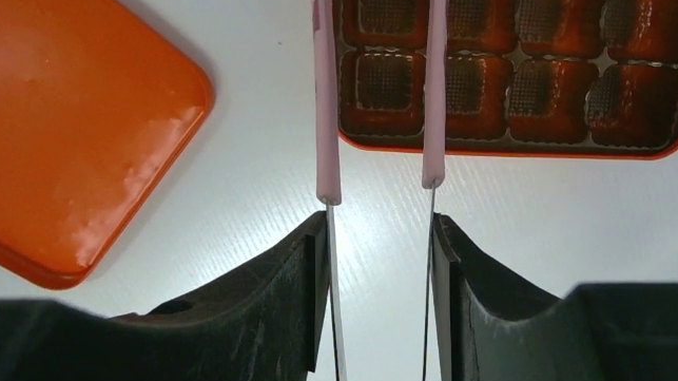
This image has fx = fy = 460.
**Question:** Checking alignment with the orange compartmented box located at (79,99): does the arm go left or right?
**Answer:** left

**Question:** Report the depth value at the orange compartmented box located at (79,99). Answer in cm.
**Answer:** 26.9

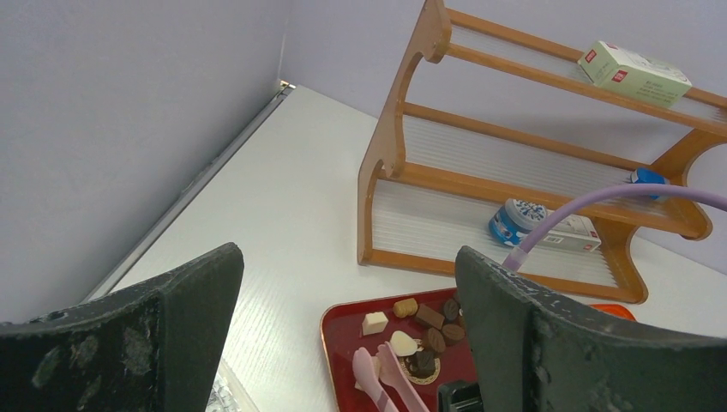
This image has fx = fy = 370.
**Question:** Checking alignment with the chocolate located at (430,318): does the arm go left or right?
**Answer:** right

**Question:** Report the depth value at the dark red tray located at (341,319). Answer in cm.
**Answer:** 46.6

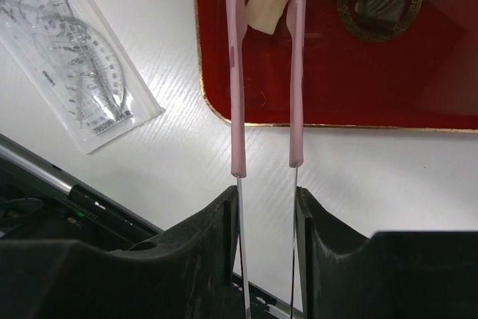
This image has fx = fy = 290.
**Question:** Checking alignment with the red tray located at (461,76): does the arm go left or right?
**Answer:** right

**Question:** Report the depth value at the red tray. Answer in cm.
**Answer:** 20.3

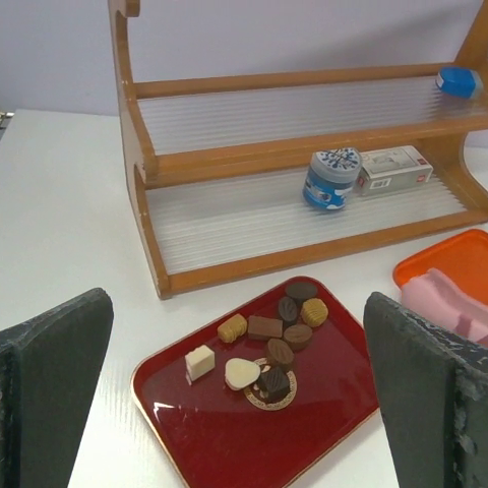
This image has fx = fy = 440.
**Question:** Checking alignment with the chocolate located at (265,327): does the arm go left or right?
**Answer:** right

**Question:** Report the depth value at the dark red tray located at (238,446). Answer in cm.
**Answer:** 40.0

